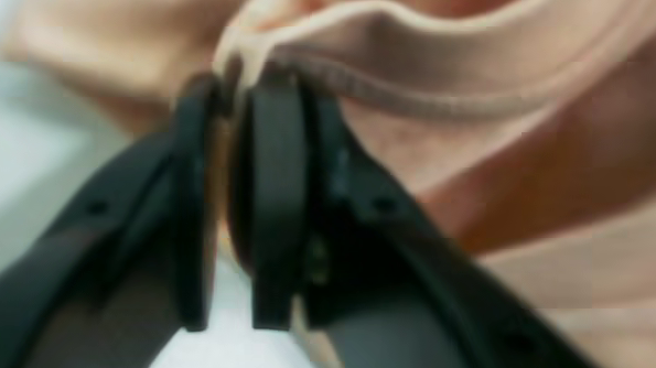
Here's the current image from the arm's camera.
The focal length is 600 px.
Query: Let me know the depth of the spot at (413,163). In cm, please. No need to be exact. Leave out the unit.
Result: 15
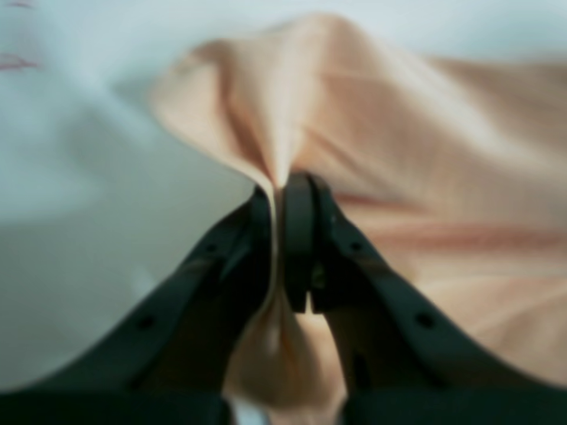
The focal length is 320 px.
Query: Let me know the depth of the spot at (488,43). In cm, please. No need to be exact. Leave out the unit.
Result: 17
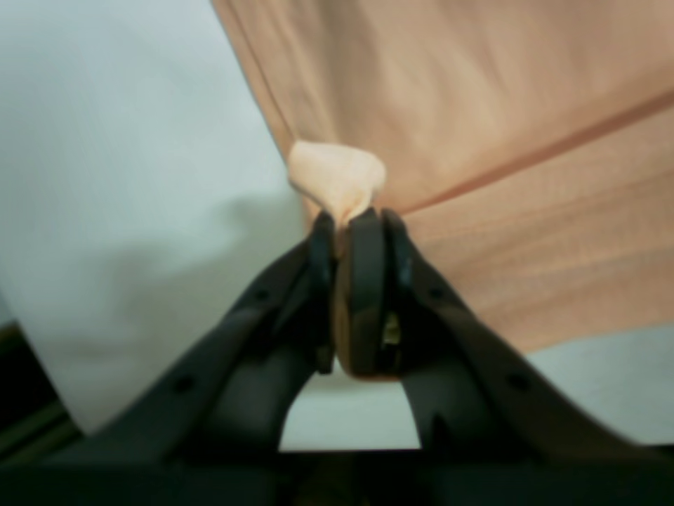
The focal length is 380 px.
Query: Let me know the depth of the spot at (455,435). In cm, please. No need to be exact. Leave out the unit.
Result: 7
